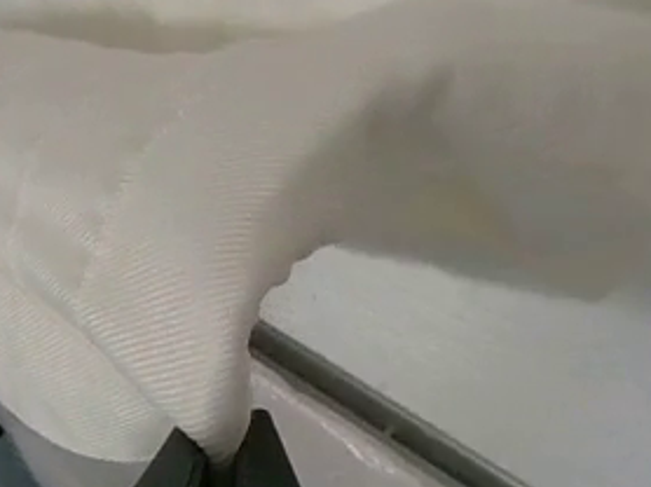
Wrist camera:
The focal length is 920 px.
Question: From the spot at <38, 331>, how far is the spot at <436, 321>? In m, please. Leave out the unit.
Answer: 0.176

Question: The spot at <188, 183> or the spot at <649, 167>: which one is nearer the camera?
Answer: spot at <188, 183>

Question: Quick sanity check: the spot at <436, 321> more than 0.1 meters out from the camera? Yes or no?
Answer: yes

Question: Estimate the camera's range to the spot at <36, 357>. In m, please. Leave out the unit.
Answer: 0.178

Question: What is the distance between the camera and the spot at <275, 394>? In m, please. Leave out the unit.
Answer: 0.448

